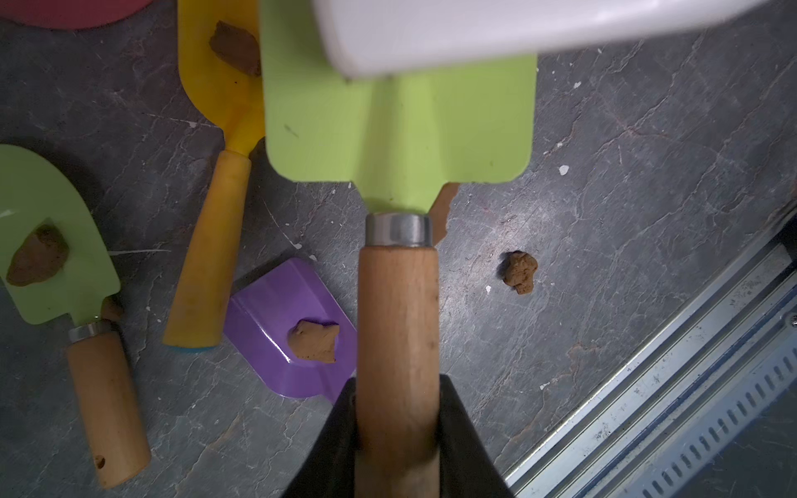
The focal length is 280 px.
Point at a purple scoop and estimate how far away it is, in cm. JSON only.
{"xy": [289, 296], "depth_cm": 18.2}
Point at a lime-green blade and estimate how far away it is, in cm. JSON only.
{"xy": [405, 133], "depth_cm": 6.6}
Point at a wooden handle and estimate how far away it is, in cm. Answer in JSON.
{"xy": [95, 355], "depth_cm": 16.4}
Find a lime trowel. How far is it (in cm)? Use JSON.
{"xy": [120, 428], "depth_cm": 16.2}
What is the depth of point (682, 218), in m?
0.22
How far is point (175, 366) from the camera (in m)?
0.19
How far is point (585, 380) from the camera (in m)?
0.23
